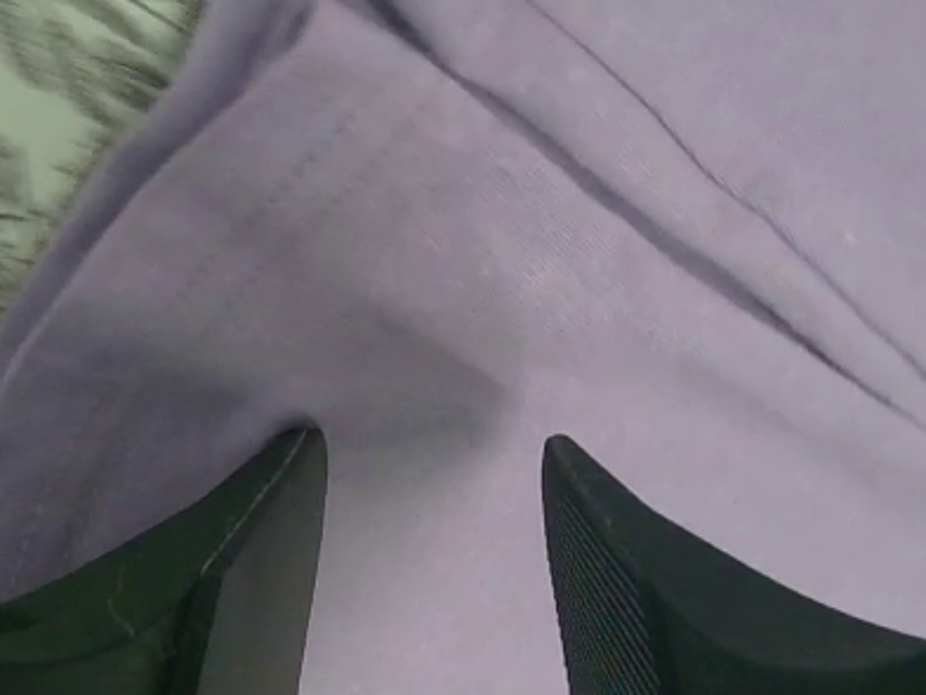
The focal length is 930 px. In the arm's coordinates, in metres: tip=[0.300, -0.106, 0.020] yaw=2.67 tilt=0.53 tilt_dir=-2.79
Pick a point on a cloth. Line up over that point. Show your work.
Cloth: pixel (715, 123)
Where the gripper would land: (407, 431)
Error right in the image ≈ 0.052 m
Error up in the image ≈ 0.048 m
Image right, in the arm's axes = (cos(yaw), sin(yaw)) = (cos(2.67), sin(2.67)) = (-0.891, 0.454)
Image up, in the arm's axes = (-sin(yaw), cos(yaw)) = (-0.454, -0.891)
Move = error right × image right + error up × image up = 0.052 × (-0.891, 0.454) + 0.048 × (-0.454, -0.891) = (-0.068, -0.019) m
New position = tip + move = (0.300, -0.106) + (-0.068, -0.019) = (0.232, -0.125) m
Length of the move = √((-0.068)² + (-0.019)²) = 0.071 m
Lined up already (within 0.02 m)? 0.071 ≥ 0.02, so no
